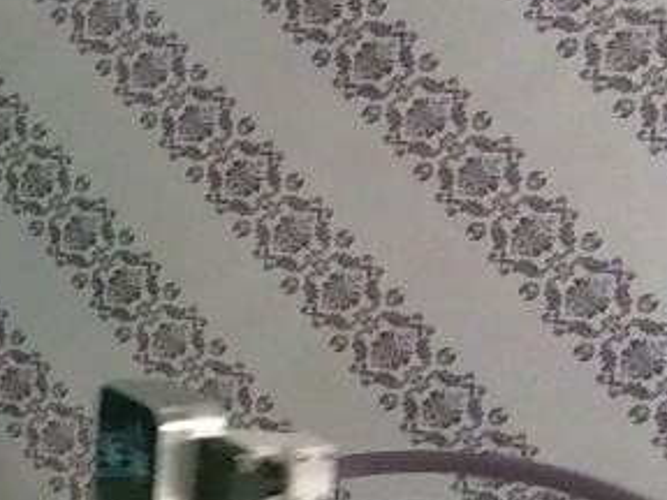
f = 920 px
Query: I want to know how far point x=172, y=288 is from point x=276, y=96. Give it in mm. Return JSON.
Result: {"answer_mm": 175}
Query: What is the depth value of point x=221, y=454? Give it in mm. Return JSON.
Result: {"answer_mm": 252}
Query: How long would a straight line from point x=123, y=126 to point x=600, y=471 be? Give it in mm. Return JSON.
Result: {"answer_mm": 455}
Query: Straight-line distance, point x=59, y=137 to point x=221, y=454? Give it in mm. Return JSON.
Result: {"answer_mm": 557}
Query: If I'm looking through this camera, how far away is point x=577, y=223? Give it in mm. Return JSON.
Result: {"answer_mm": 707}
